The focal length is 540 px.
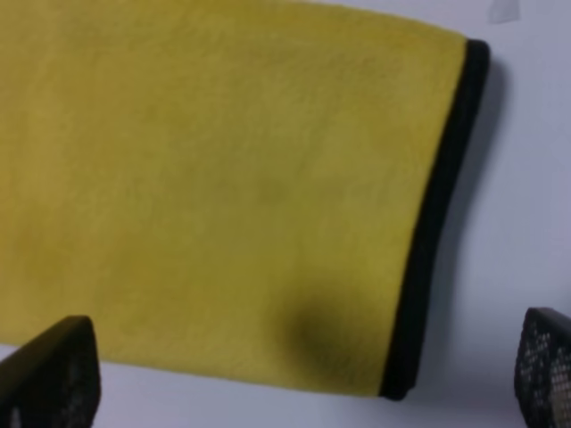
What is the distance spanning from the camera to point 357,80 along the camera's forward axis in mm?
188

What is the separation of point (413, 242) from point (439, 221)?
12 mm

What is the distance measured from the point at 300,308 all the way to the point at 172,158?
71mm

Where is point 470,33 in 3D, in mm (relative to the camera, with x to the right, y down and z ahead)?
(68, -67, 204)

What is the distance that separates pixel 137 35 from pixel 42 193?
0.067 m

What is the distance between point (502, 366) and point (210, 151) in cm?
14.3

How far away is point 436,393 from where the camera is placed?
22.3cm

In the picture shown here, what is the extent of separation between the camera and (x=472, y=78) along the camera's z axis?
0.609 ft

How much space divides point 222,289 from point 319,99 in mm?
76

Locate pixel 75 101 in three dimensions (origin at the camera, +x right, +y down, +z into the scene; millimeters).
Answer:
(-76, -41, 197)

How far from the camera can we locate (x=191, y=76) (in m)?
0.191

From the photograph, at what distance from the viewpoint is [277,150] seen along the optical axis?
192 mm

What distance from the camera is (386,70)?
7.35 inches

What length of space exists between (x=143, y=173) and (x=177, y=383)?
3.62 inches

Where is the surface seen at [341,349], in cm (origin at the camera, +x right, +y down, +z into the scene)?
(1.9, 4.8, 19.3)

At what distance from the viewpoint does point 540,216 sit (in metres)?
0.210

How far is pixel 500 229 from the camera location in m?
0.212

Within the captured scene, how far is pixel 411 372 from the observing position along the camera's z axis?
19.6cm
